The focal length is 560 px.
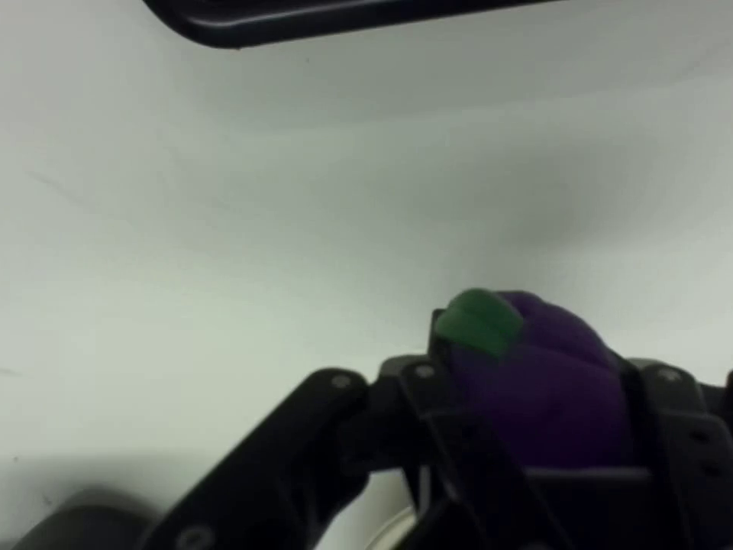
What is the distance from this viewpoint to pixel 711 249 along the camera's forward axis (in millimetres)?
205

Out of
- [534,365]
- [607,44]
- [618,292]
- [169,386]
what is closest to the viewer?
[534,365]

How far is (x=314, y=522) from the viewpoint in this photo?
8.6 cm

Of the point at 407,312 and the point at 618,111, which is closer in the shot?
the point at 618,111

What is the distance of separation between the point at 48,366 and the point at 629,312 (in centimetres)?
26.7

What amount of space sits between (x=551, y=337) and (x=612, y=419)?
0.04 metres

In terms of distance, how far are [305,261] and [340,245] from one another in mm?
17

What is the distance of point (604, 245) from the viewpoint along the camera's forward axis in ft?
0.70

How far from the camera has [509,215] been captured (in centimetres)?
21.5

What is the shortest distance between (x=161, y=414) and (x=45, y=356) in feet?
0.20

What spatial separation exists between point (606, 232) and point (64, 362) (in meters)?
0.25

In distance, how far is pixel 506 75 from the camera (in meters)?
0.20

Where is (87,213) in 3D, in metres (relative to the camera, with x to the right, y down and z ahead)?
(-0.121, -0.027, 0.249)

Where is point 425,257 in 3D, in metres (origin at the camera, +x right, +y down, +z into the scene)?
(0.024, -0.007, 0.227)

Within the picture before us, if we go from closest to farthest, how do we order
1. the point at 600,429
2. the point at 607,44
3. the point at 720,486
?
the point at 720,486
the point at 600,429
the point at 607,44

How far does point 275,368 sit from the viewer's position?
0.844 ft

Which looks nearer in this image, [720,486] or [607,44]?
[720,486]

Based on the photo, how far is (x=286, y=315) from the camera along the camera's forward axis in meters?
0.25

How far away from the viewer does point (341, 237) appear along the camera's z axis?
0.23m

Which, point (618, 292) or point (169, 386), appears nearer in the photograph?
point (618, 292)

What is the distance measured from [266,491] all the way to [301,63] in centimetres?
16.6

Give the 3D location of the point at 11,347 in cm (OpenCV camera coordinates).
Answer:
(-17.1, 3.5, 27.9)

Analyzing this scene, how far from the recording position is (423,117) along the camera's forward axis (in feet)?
0.69
